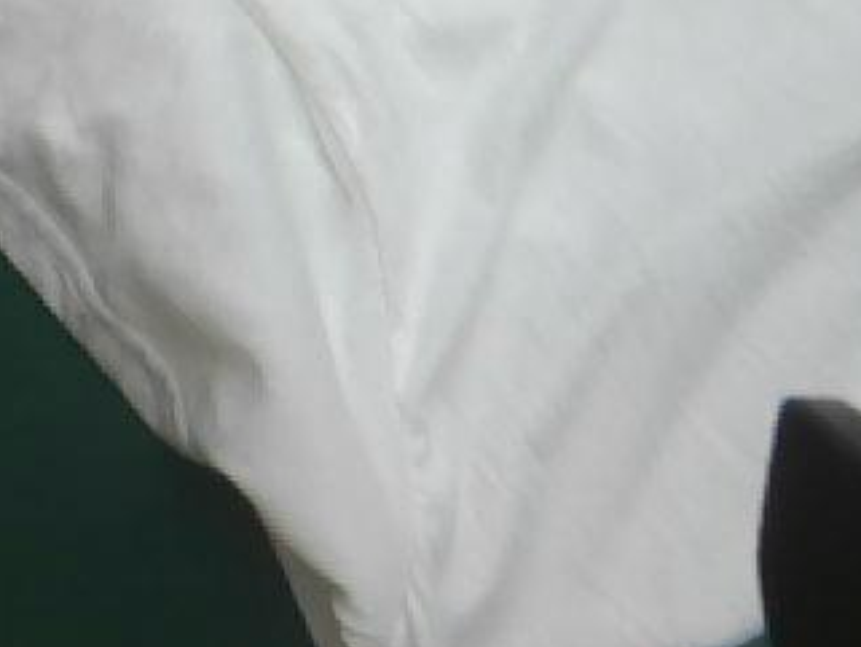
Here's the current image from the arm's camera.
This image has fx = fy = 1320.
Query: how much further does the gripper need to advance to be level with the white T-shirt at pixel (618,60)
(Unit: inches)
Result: ~9.5 inches.
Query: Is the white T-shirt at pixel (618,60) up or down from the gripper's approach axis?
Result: Down.
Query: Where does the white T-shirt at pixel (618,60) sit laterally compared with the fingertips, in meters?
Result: 0.080 meters right.
